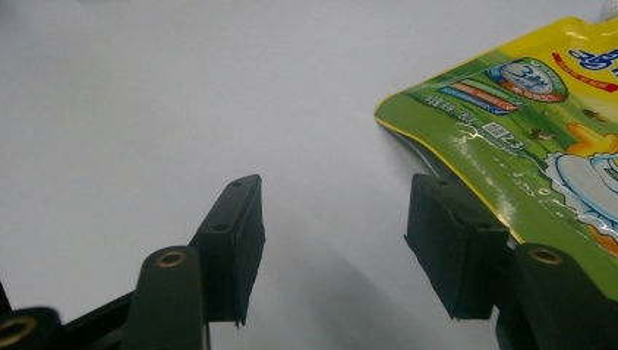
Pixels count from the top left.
- point (220, 65) camera range (m): 0.221
- measured depth of point (365, 223) (m): 0.143
- straight-line distance point (469, 40) to point (283, 283) (m): 0.206
- lens-to-point (283, 283) distance (m): 0.129
- depth to point (331, 306) (m): 0.122
